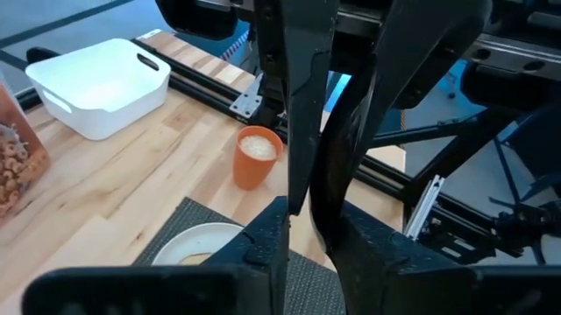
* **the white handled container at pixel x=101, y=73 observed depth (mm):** 516
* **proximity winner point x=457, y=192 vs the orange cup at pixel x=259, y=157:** orange cup at pixel x=259, y=157
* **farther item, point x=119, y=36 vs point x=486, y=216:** point x=119, y=36
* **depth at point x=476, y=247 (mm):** 642
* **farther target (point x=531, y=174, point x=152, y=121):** point x=531, y=174
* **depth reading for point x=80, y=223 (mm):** 401
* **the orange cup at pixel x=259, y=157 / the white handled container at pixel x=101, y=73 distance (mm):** 335
